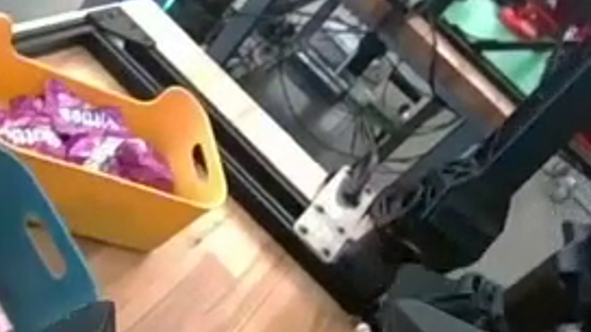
The depth of the spot at pixel (496, 324) is 0.49 m.
When the spot at pixel (3, 3) and the spot at pixel (81, 218) are compared by distance to the camera, the closer is the spot at pixel (81, 218).
Of the spot at pixel (489, 296) and the spot at pixel (481, 7), the shallower in depth is the spot at pixel (489, 296).
The spot at pixel (492, 18) sits 2.06 m from the camera.
The camera's distance to the spot at pixel (461, 135) comes out to 1.71 m.
The estimated distance from the spot at pixel (461, 135) to the spot at pixel (3, 3) is 1.51 m.
